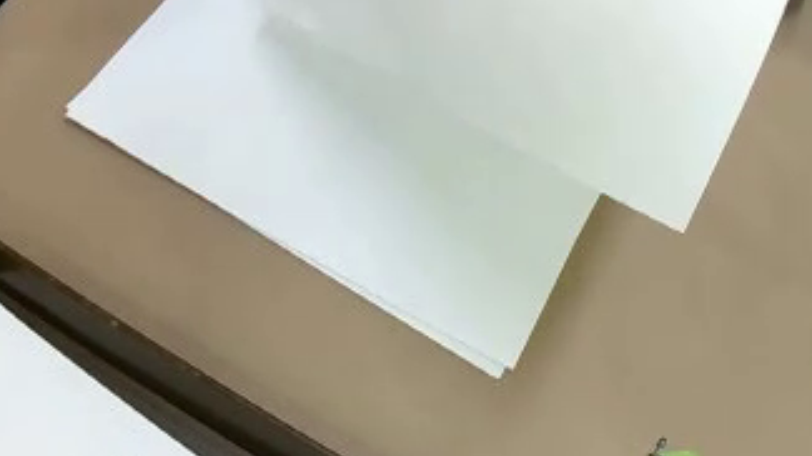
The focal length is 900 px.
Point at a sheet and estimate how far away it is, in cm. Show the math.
Position in the image: (414, 209)
Edge pixels: (164, 2), (530, 327)
Span in pixels = √((530 − 164)² + (327 − 2)²) = 489 px
Real span ≈ 30.0 cm
Distance from the camera = focal length × real span / span in pixels = 900 × 30.0 / 489 = 55.2 cm
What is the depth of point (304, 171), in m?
0.519
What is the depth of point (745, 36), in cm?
37.2
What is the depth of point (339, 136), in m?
0.531
